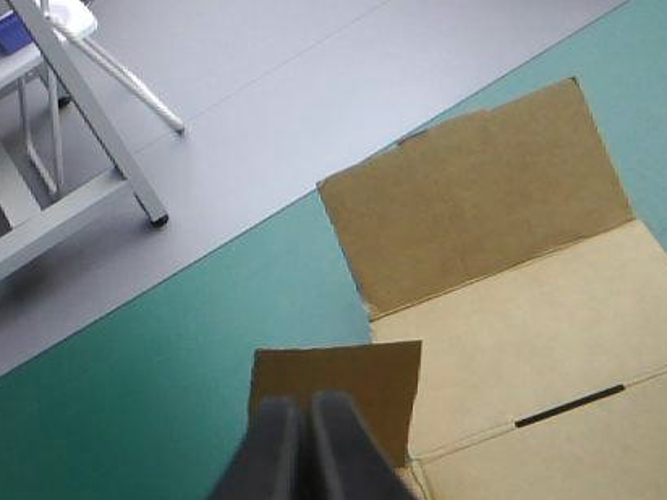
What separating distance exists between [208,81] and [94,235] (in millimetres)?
754

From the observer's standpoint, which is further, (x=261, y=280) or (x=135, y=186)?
(x=135, y=186)

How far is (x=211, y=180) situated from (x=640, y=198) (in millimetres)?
1836

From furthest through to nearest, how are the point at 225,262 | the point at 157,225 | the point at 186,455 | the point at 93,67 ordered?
1. the point at 93,67
2. the point at 157,225
3. the point at 225,262
4. the point at 186,455

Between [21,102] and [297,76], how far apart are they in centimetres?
93.3

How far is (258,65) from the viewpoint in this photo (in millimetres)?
2694

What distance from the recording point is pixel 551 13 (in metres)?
2.40

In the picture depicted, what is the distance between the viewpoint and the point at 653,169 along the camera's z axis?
0.59 meters

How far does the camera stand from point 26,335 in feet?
6.69

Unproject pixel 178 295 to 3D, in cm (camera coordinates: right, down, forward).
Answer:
(-12.7, 3.7, 65.1)

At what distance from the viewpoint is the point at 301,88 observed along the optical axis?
2518 millimetres

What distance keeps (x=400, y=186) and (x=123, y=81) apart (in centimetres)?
207.3

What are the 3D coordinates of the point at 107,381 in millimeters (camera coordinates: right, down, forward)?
(-173, 101, 607)

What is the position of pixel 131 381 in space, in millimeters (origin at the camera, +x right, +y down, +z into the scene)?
(-152, 99, 599)

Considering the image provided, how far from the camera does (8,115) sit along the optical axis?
2.75m

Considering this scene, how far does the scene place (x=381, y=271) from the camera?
0.51 metres

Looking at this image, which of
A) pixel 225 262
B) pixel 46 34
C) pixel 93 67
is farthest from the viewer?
pixel 93 67

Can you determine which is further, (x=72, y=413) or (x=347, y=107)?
(x=347, y=107)

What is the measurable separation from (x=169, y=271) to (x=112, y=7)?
177.7cm

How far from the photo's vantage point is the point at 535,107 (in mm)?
475

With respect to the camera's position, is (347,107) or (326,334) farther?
(347,107)

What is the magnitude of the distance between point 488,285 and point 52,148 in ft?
7.64

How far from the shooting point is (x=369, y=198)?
1.605ft
